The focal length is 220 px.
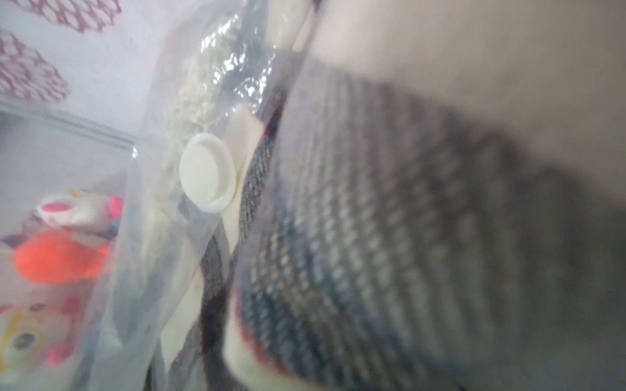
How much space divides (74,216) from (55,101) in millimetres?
261

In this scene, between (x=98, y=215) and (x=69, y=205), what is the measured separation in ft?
0.16

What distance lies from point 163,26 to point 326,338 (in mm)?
502

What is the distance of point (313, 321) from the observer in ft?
0.20

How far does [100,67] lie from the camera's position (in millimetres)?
434

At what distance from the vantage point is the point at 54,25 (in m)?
0.37

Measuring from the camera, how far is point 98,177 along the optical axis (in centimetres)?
57.0

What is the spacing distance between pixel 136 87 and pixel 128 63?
0.06 metres

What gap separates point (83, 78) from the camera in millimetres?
451

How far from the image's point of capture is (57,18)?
35.8 cm

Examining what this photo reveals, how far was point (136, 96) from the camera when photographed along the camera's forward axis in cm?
49.5

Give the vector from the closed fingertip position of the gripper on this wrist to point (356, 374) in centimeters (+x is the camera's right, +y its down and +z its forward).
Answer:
(1.2, -0.6, -3.8)

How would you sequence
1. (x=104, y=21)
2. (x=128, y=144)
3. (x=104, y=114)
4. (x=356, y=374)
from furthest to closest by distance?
(x=128, y=144)
(x=104, y=114)
(x=104, y=21)
(x=356, y=374)

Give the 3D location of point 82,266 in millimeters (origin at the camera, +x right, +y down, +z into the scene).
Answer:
(-463, 141, 444)

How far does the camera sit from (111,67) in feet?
1.42

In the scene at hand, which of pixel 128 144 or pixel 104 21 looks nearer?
pixel 104 21

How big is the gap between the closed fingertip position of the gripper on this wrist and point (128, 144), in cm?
76.1

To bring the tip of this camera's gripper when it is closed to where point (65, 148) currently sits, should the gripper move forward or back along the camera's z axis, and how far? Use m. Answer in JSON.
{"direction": "forward", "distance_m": 0.445}

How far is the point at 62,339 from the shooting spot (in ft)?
1.35

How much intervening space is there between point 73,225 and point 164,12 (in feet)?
1.41

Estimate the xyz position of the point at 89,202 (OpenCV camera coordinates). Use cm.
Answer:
(-47.3, 2.1, 46.8)

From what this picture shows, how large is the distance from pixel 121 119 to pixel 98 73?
0.13m

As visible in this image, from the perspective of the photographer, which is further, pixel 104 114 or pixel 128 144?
pixel 128 144

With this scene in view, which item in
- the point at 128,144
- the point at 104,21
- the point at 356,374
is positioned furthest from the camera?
the point at 128,144

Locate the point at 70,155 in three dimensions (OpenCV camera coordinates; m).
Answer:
(-0.596, -0.084, 0.543)

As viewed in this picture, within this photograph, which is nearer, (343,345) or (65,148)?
(343,345)
